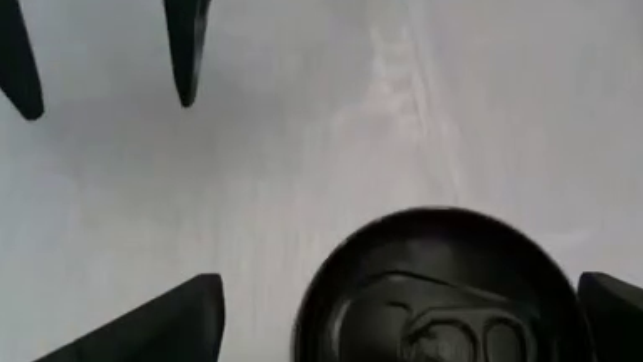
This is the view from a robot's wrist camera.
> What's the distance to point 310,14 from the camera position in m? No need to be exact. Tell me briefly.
Point 310,14 has a depth from the camera of 0.32 m.
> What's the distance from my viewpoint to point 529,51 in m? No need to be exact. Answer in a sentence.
Relative to the camera, point 529,51 sits at a depth of 0.31 m.
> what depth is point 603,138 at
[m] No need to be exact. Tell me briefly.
Point 603,138 appears at a camera distance of 0.28 m.
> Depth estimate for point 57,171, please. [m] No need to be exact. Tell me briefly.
The depth at point 57,171 is 0.28 m.
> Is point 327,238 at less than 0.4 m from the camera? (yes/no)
Yes.
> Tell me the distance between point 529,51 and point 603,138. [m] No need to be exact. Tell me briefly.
distance from point 529,51 to point 603,138 is roughly 0.06 m
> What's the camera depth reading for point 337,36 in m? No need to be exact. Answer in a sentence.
From the viewpoint of this photo, point 337,36 is 0.31 m away.
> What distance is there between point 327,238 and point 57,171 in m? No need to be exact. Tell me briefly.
Point 327,238 and point 57,171 sit about 0.14 m from each other.
